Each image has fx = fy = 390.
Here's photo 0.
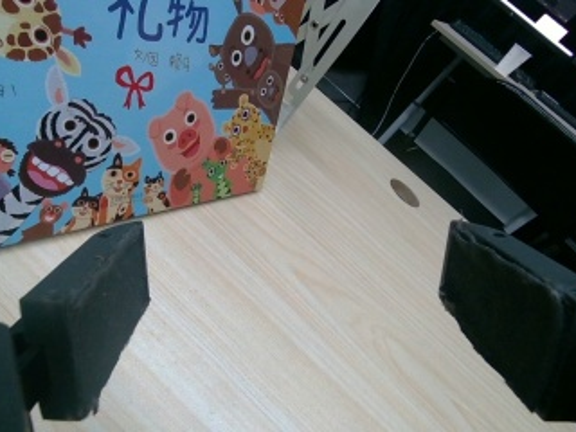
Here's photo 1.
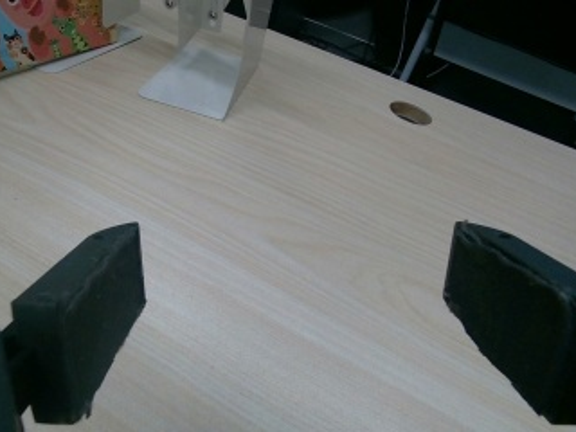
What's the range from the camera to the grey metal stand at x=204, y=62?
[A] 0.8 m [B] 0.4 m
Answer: B
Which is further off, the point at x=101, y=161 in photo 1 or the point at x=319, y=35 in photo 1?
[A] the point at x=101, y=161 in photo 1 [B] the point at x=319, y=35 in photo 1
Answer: B
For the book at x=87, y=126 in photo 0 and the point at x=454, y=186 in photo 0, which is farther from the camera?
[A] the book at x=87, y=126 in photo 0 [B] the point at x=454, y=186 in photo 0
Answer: B
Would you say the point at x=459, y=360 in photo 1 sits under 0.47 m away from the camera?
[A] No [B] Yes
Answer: B
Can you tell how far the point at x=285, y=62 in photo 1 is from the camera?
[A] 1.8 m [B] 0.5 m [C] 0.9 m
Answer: B
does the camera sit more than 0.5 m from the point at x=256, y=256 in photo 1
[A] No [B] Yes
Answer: A
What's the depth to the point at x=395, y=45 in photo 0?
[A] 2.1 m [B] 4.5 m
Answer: A
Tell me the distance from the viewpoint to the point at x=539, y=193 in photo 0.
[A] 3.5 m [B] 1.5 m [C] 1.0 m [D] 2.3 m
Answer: C
